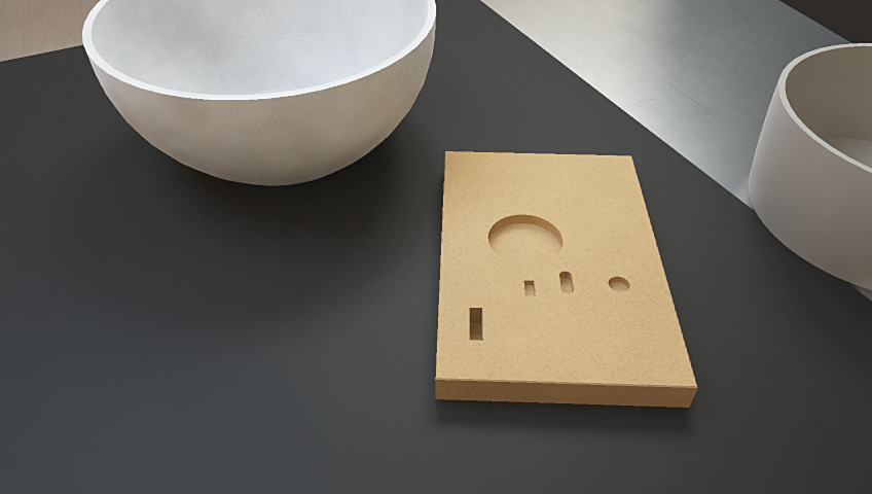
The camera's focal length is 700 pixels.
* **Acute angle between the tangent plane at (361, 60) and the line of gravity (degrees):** 40
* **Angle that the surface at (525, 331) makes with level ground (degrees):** 0
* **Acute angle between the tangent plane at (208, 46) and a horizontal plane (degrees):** 58
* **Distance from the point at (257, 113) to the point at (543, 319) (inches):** 6
